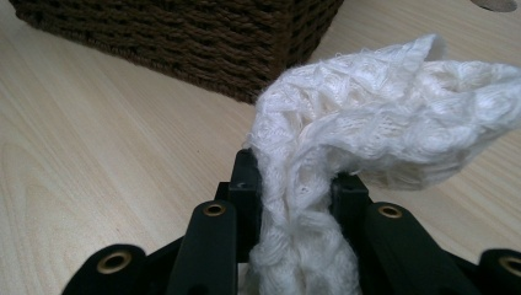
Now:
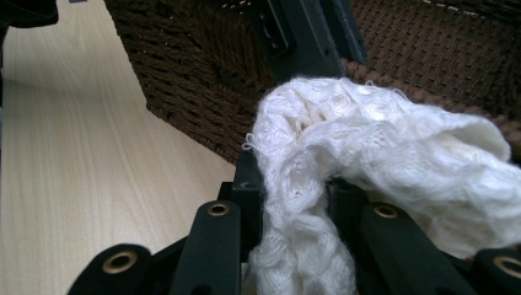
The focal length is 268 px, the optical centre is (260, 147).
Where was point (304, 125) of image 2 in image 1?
moved
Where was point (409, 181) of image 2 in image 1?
moved
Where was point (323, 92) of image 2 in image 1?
moved
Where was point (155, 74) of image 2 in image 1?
out of view
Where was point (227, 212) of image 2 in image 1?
on the gripper
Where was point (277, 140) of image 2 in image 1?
moved
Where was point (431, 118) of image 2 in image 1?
moved
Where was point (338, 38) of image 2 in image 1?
out of view
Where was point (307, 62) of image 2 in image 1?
moved
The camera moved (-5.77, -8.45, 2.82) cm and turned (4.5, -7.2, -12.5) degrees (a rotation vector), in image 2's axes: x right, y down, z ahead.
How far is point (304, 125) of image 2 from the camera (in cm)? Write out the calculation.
Match in image 1: it moved, so can't triangulate
Depth ≈ 8.4 cm
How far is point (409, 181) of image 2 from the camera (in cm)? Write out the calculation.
Match in image 1: it moved, so can't triangulate
Depth ≈ 6.5 cm
